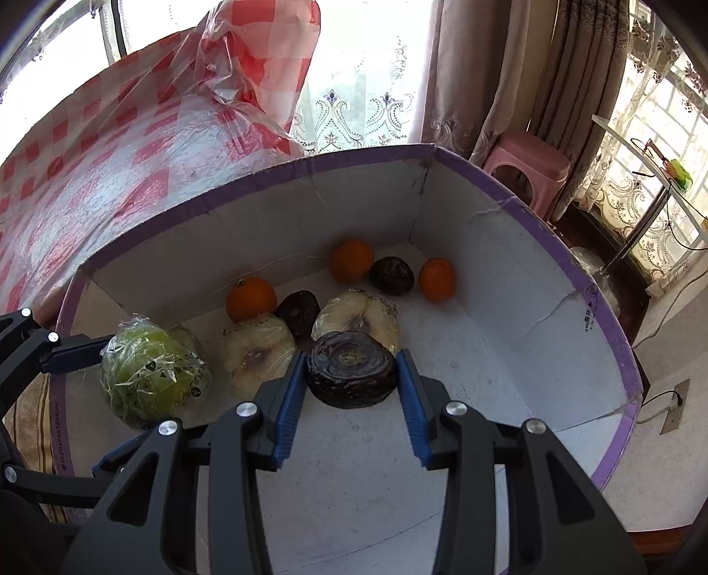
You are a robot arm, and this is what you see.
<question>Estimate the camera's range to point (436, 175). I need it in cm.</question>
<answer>Point (436, 175) sits about 20.3 cm away.</answer>
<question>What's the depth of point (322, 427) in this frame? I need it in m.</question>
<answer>About 0.182 m.</answer>
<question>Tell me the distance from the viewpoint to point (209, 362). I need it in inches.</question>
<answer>I'd estimate 8.1 in.</answer>
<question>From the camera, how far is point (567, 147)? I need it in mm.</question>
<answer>About 809 mm from the camera.</answer>
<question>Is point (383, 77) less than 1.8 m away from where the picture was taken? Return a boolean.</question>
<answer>True</answer>
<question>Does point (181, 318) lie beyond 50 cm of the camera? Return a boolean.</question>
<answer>False</answer>
